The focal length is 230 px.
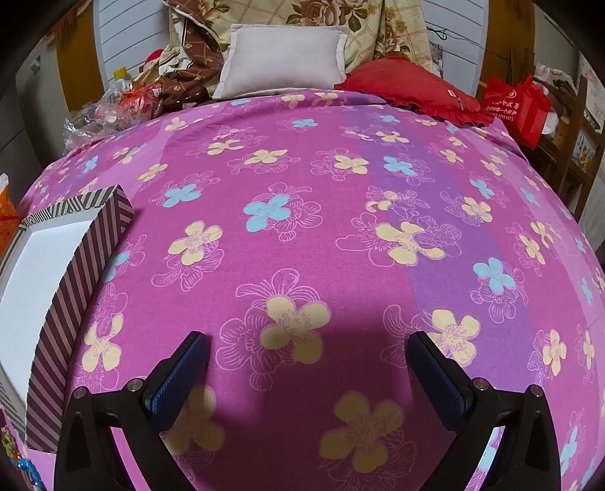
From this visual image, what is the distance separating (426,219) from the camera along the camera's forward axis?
16.7cm

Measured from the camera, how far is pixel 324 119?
0.294 metres

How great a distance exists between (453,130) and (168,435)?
0.548 metres

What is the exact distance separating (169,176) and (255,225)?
0.145m

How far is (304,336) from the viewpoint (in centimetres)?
11.6

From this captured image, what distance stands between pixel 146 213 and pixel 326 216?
0.166m

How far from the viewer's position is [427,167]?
0.717ft

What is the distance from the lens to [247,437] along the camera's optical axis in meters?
0.085

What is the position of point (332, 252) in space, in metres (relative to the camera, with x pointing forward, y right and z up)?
(0.147, 0.018, 0.010)

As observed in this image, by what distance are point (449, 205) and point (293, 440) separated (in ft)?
0.708

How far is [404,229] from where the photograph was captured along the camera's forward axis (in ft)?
0.523

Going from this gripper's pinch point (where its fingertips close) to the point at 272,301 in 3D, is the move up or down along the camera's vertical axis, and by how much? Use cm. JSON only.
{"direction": "up", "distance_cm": 1.8}

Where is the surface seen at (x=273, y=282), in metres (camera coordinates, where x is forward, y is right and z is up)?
(0.134, -0.018, -0.008)

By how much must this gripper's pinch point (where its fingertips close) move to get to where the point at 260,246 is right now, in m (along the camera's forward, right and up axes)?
(0.021, -0.030, 0.051)

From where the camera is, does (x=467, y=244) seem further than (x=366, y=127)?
No

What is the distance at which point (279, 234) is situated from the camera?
6.16 inches

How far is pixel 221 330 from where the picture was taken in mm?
117

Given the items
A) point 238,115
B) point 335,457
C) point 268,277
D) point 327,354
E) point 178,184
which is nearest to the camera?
point 335,457

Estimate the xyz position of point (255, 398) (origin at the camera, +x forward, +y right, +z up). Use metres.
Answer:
(0.097, -0.023, -0.062)

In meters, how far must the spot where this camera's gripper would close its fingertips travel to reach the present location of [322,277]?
0.033

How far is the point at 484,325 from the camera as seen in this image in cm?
11.3

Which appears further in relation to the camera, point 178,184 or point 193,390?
point 178,184

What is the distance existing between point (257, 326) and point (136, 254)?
0.119 meters

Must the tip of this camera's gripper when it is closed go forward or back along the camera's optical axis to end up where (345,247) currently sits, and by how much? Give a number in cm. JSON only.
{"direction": "forward", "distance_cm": 2.0}

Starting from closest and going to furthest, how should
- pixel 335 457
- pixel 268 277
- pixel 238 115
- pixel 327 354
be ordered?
pixel 335 457 → pixel 327 354 → pixel 268 277 → pixel 238 115

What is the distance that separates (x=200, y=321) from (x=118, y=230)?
125mm
